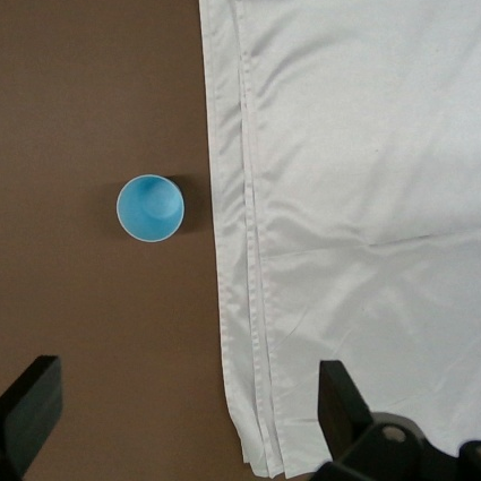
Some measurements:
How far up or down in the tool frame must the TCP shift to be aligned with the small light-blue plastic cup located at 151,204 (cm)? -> up by 4 centimeters
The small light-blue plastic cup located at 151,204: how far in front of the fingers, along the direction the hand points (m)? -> 0.42 meters
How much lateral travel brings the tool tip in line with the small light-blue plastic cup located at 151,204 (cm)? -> left by 8 centimeters
